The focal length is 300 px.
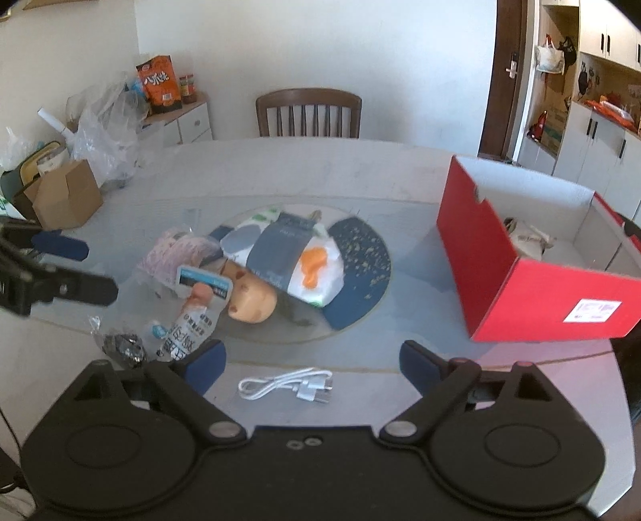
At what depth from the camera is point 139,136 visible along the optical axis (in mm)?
643

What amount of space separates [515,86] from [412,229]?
3.11m

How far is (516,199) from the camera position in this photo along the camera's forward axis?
1.149 ft

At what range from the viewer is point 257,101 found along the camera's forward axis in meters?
1.11

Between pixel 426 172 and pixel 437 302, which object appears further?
pixel 426 172

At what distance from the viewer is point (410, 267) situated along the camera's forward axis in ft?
1.12

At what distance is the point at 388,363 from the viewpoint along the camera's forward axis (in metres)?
0.25

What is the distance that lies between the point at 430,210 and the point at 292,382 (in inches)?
13.38

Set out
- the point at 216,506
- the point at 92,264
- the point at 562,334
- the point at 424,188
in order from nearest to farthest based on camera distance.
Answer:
the point at 216,506, the point at 562,334, the point at 92,264, the point at 424,188

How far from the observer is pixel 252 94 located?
1.15m

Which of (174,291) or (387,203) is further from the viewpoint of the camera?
(387,203)

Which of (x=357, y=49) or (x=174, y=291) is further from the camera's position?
(x=357, y=49)

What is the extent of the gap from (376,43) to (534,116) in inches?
89.74

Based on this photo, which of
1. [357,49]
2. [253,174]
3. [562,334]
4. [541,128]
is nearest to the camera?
[562,334]

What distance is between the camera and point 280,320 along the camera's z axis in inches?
11.32

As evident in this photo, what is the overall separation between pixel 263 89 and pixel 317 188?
975mm

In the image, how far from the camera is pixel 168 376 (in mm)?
74

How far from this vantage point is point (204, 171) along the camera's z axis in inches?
21.85

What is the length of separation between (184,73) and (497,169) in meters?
1.38

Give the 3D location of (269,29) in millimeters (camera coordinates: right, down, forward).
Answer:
(-193, -1028, 927)

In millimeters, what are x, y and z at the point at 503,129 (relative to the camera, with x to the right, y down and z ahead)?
(1993, -1524, 2412)

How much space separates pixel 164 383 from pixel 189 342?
8.05 inches

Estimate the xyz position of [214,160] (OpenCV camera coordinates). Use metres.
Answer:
(-0.219, -0.246, 0.592)
